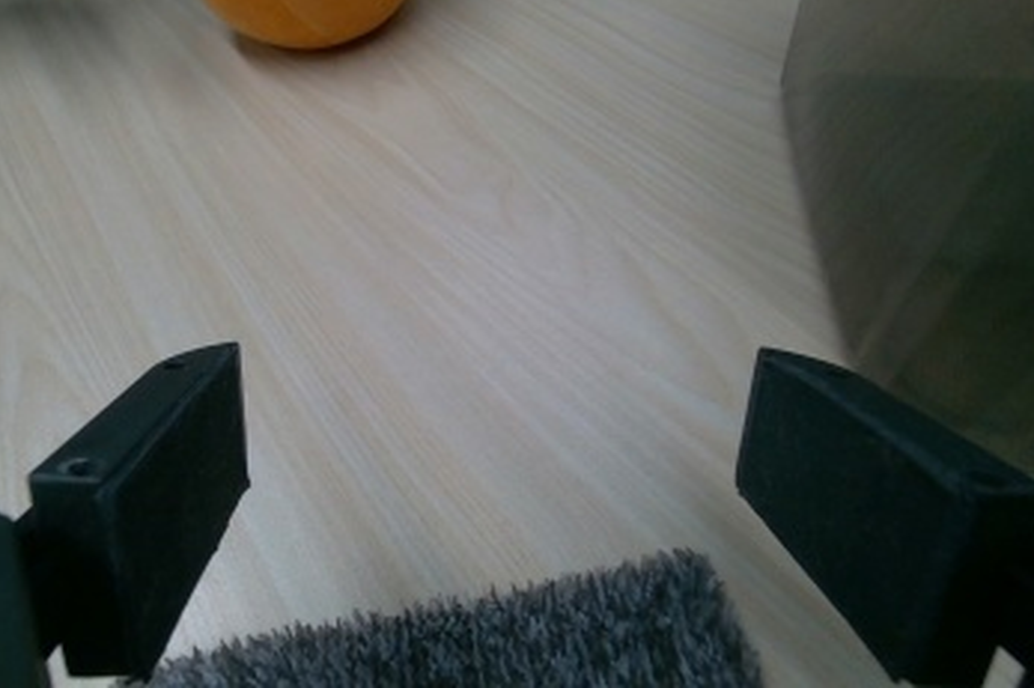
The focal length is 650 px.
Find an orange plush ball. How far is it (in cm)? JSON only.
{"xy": [305, 10], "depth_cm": 29.9}
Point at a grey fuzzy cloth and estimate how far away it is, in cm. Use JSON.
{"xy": [633, 623], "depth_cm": 13.5}
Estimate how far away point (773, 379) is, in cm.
9.2
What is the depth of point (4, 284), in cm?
24.0
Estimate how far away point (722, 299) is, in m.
0.21
